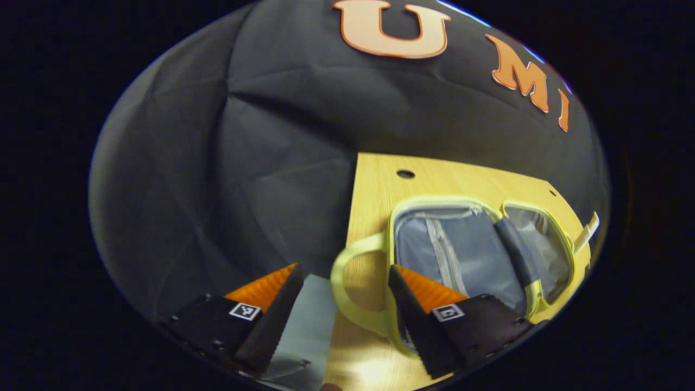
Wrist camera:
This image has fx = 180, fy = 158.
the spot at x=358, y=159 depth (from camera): 57.2 centimeters
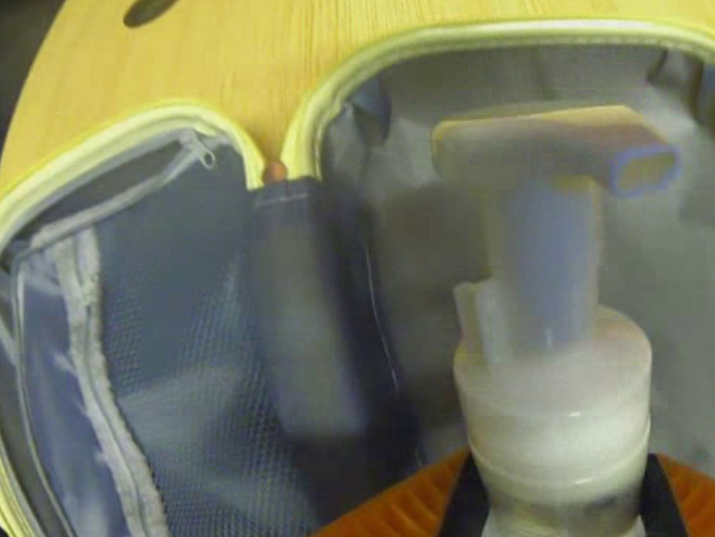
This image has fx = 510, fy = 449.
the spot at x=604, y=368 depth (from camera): 9.3 centimeters
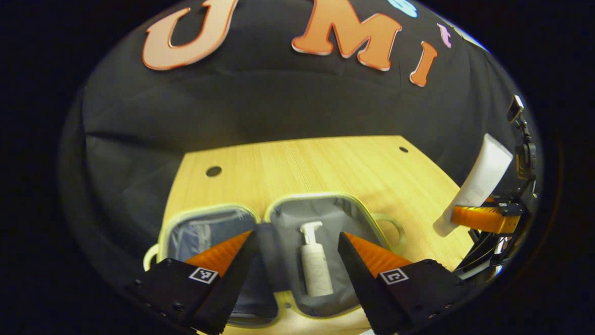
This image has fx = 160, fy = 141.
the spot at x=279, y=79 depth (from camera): 42.0 centimeters
